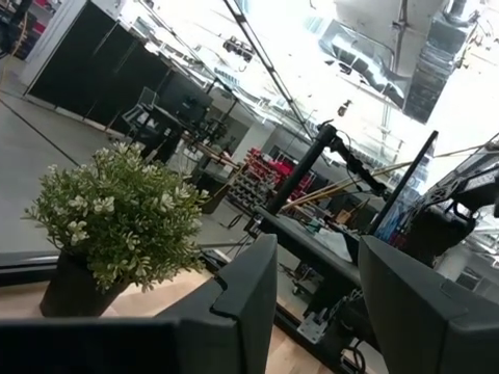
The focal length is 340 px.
Depth-wise, along the approach, the plant near (115,211) lies in front of the fingers by 23 centimetres.
In the left-right direction, the plant near (115,211) is displaced from the claw by 19 centimetres to the left.
